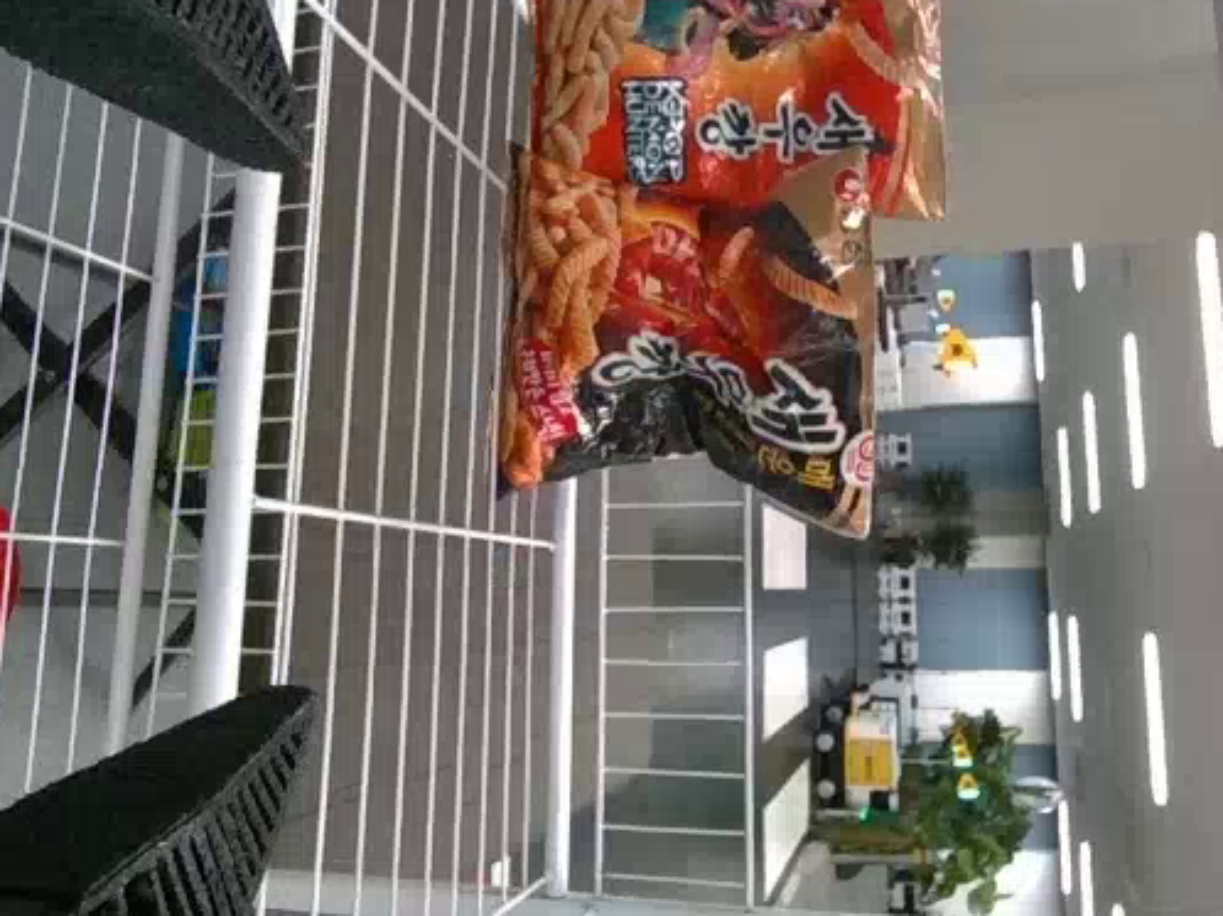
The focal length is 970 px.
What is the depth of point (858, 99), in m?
0.467
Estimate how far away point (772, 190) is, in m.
0.480
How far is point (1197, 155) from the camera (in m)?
1.730
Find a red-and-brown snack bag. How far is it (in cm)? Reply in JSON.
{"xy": [706, 62], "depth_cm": 47.1}
